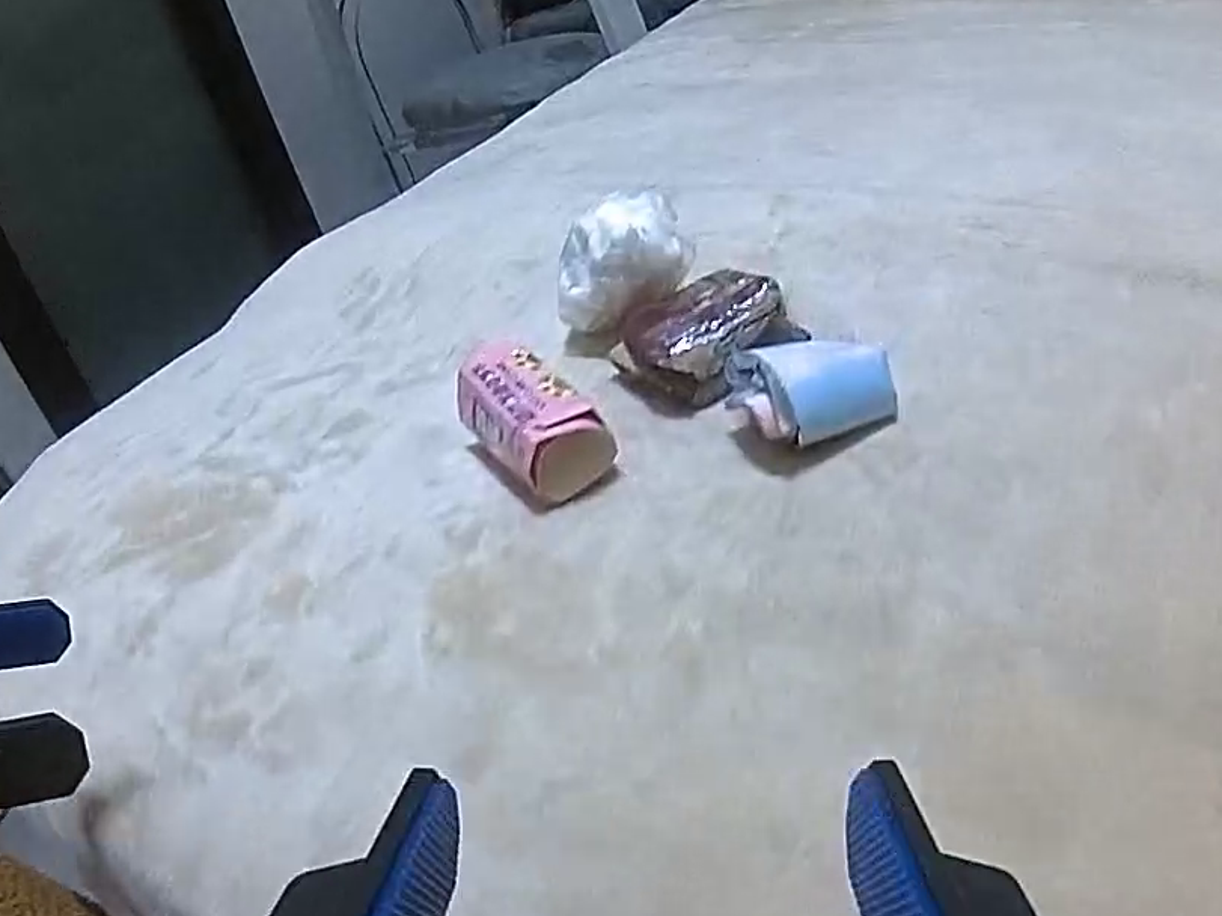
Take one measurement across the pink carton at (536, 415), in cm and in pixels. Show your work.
Physical size ≈ 3.4 cm
Endpoints: (496, 458), (567, 382)
Size in the image = √((567 - 496)² + (458 - 382)²) = 104 px
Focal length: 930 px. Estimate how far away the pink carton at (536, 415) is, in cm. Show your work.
Distance from the camera = focal length · physical size / size in the image = 930 · 3.4 / 104 = 30.4 cm
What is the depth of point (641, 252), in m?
0.33
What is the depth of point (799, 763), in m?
0.21
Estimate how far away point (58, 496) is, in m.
0.41
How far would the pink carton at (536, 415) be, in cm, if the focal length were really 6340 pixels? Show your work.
Distance from the camera = focal length · physical size / size in the image = 6340 · 3.4 / 104 = 207.3 cm
